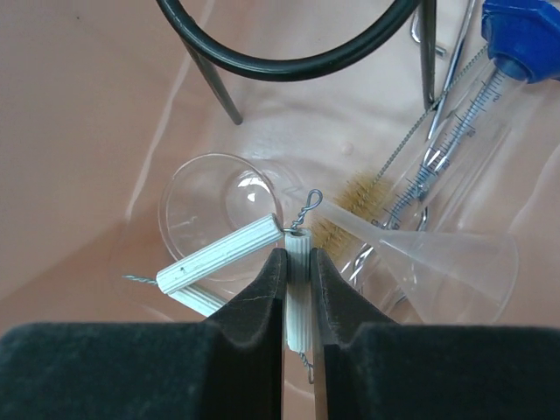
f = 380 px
How far does the pink tub at (31, 131) lie from the point of view of this shot?
Answer: 133 mm
Where along the depth axis is pixel (73, 25), counting from the camera?
Answer: 128 mm
does pixel (106, 297) exceed 88 mm in distance from the camera
Answer: Yep
